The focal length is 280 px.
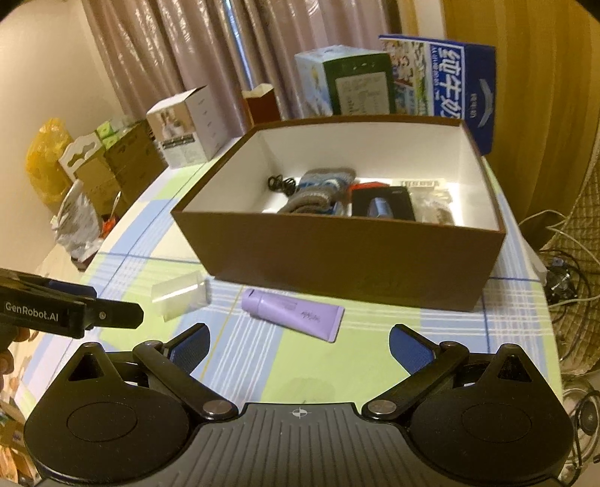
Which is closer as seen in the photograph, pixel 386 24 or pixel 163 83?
pixel 386 24

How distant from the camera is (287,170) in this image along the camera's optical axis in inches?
19.56

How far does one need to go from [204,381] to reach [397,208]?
0.302 metres

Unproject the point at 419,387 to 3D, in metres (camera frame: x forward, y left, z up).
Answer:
(0.063, -0.032, -0.034)

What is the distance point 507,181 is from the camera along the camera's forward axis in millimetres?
600

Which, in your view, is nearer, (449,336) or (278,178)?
(449,336)

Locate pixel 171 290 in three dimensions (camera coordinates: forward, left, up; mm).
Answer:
(348, 172, -43)

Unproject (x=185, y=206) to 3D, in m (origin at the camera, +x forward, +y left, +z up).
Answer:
(0.320, 0.139, 0.063)

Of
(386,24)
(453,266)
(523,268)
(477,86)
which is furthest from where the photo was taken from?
(386,24)

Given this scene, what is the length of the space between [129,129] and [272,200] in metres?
1.241

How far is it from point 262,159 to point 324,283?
0.284 meters

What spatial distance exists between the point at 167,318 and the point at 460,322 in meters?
0.365

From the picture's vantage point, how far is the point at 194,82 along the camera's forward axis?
130.9cm

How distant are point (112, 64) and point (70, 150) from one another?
740mm

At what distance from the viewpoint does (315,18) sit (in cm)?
95.8

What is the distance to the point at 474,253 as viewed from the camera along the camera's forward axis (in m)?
0.201

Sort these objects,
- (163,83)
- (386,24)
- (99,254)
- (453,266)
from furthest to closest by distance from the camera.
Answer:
1. (163,83)
2. (386,24)
3. (99,254)
4. (453,266)

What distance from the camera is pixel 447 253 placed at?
0.695ft

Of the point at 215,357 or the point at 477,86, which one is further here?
the point at 477,86

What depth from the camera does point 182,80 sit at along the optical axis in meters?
1.308

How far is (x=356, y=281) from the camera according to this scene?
281 millimetres

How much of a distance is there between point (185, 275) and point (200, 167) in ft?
1.305

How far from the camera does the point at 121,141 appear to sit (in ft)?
3.464
